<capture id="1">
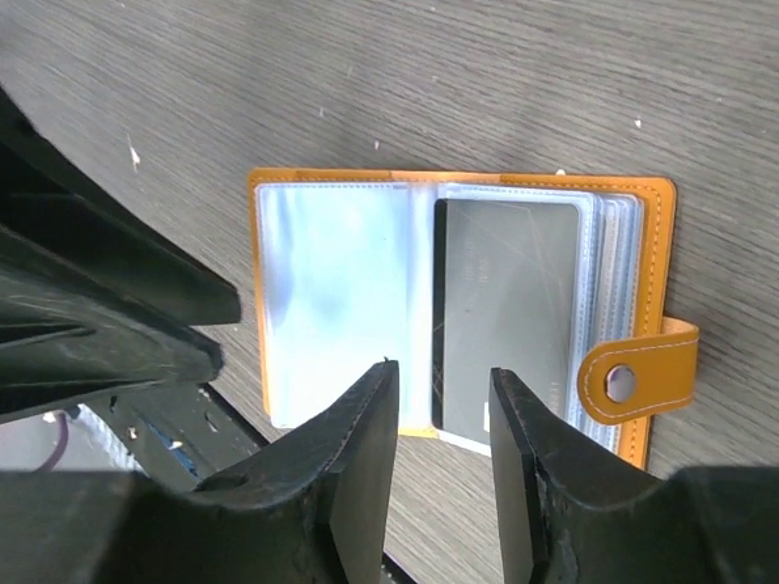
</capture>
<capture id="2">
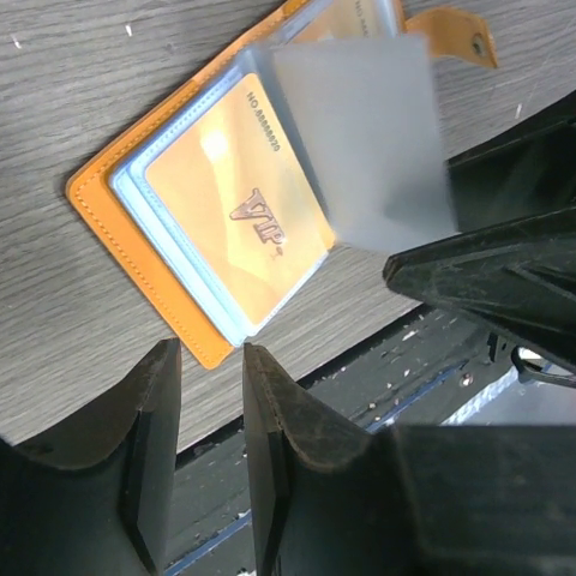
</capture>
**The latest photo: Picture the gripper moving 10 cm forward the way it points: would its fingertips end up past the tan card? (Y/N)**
Y.

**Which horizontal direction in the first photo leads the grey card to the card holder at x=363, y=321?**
Left.

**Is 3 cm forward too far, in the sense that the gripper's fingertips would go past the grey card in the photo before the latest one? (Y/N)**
N.

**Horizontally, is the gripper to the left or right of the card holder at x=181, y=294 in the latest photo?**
Right.

